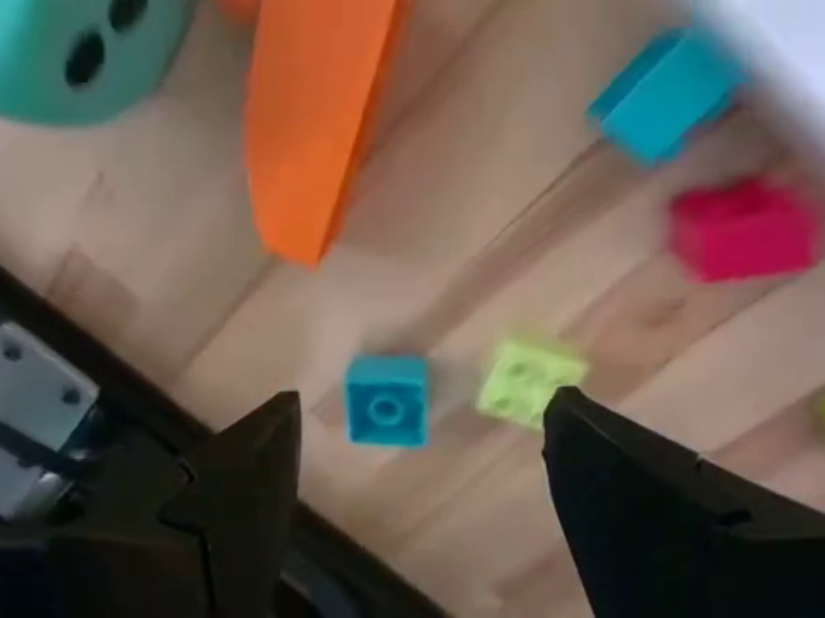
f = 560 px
### How far would I have to move to get from the red block at pixel (745, 227) to the orange block at pixel (311, 122) in a straight line? Report lengths in cm.
They're about 13.4 centimetres apart.

### From where this photo was taken, how far away is the blue block at pixel (384, 399)? Report lengths in cm.
Maybe 22.3 centimetres.

### How wide do my fingers need to spread to hold the blue block at pixel (384, 399)? Report lengths in cm.
Probably around 3.4 centimetres.

### What's the camera's distance to the red block at pixel (745, 227)? Report lengths in cm.
That's 16.4 centimetres.

### Which is further off, the teal die at pixel (19, 52) or the orange block at pixel (311, 122)?
the orange block

### What's the straight distance from the teal die at pixel (19, 52) over to the lime block at pixel (531, 378)? Report lengths in cm.
Around 18.5 centimetres, point to point.

